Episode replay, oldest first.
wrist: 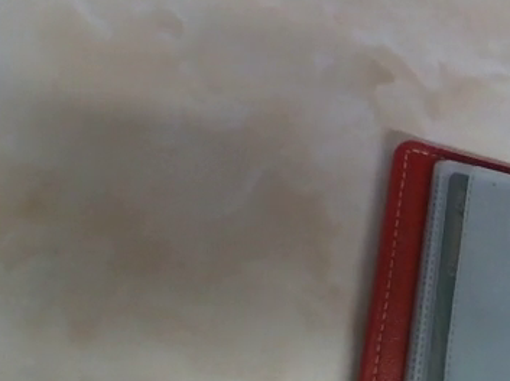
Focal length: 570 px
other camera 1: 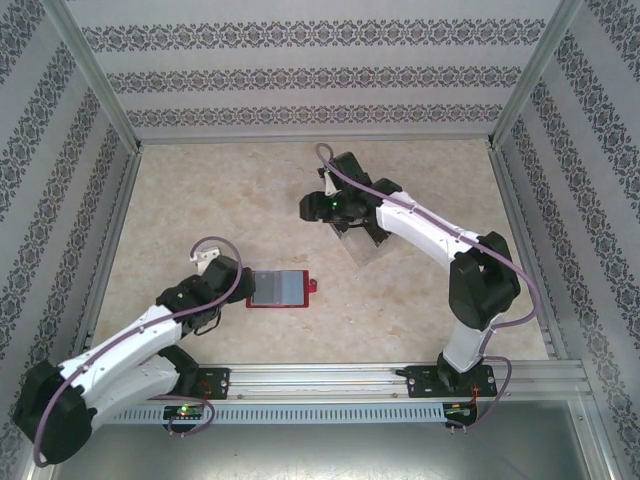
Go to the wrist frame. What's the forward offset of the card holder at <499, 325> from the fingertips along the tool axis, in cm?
5.5
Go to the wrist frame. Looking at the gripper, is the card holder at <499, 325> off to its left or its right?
right
